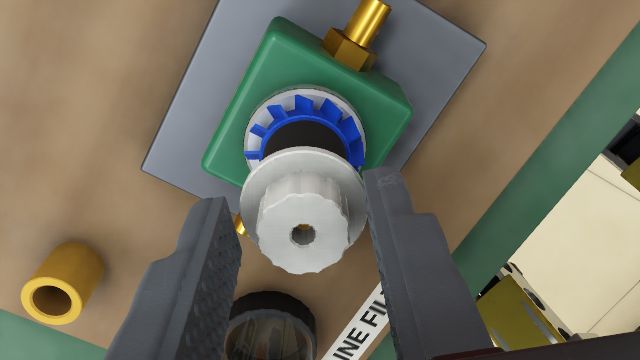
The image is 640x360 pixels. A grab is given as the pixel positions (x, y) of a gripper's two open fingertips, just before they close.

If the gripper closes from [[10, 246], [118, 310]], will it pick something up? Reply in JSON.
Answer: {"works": true}

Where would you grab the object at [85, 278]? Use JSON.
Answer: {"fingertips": [[26, 247], [115, 295]]}

